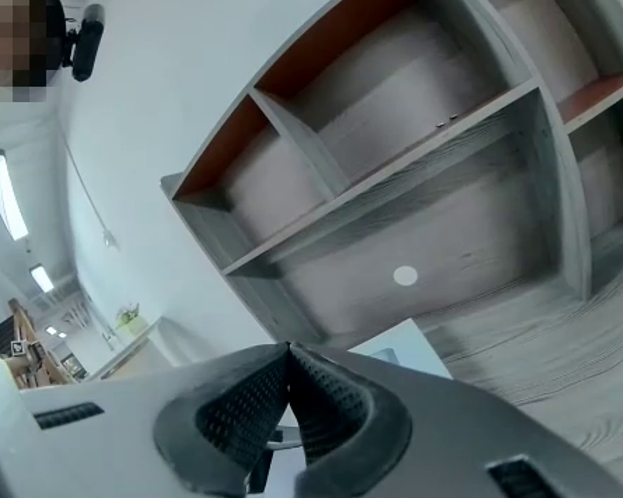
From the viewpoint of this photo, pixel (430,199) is 36.1 cm away.
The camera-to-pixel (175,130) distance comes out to 50.2 cm.
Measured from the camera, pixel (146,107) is 50.0 cm away.
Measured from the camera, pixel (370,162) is 37.3 cm away.
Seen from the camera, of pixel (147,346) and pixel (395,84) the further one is pixel (147,346).
